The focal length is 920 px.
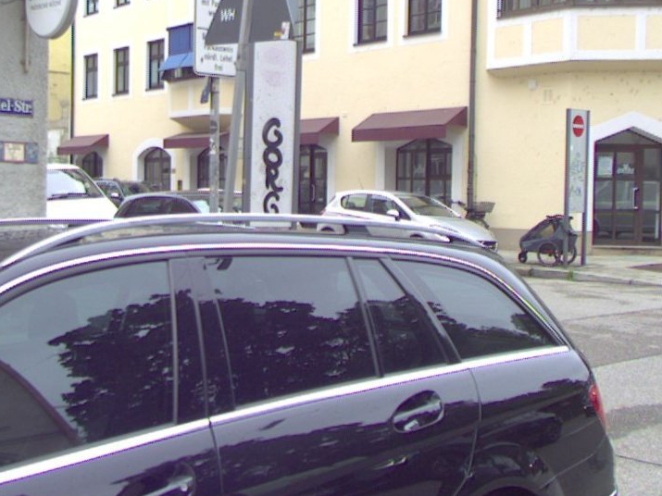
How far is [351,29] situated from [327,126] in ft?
8.60

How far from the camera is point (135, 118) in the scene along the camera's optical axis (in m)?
32.8

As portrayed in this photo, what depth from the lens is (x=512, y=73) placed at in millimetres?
21605

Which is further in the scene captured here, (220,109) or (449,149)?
(449,149)

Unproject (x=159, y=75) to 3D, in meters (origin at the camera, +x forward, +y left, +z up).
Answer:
(31.77, 6.06, 5.87)

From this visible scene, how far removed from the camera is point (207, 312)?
3.89 meters

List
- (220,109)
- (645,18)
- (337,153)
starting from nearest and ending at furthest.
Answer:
(220,109), (645,18), (337,153)

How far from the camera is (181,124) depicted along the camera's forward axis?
30.7m

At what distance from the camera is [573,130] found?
18043mm

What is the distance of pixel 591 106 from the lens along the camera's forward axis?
20533 mm

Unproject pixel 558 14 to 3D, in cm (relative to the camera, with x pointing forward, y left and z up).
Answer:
(2032, -473, 481)

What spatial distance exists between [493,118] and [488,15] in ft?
7.68

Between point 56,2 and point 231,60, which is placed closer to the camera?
point 231,60

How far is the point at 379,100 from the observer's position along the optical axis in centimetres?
2447

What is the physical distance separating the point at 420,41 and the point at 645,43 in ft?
17.7

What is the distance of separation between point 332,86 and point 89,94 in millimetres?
13706

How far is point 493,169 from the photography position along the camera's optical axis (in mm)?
22092

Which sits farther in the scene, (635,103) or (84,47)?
(84,47)

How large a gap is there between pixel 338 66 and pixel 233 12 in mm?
20410

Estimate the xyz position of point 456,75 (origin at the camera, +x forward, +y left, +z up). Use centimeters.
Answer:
(2267, -294, 401)

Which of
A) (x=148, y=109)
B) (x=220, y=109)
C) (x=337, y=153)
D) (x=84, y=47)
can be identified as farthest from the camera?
(x=84, y=47)

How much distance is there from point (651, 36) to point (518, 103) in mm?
2955

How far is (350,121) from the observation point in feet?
82.7
